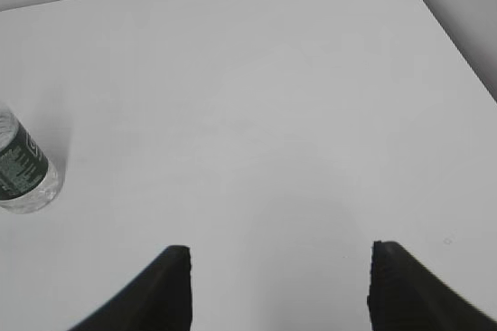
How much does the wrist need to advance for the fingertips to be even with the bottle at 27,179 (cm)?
About 23.9cm along the axis.
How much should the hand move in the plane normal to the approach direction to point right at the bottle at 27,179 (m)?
The gripper should go 0.202m left and 0.074m down.
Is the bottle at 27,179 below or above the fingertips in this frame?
In the frame, the bottle at 27,179 is above the fingertips.
